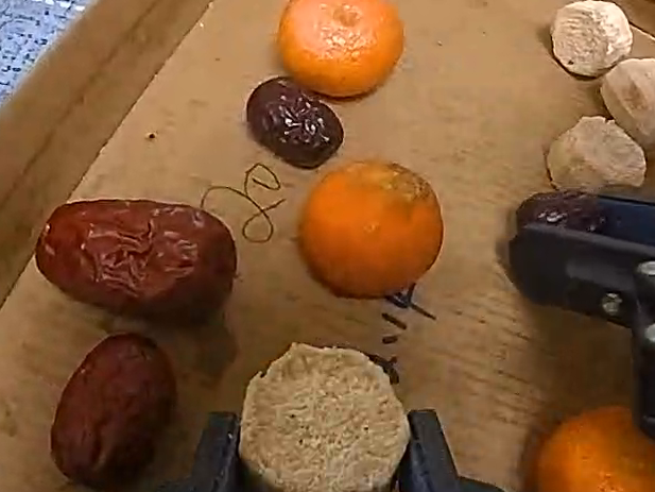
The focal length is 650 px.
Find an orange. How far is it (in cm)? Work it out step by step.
Pixel: (369, 231)
Endpoints: (298, 228), (443, 228)
Apparent span = 443 - 298 = 145 px
Physical span ≈ 3.2 cm
Depth = focal length * physical span / apparent span = 650 * 3.2 / 145 = 14.3 cm
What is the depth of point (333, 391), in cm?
11.1
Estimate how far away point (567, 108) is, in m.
0.22
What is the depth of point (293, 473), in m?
0.10
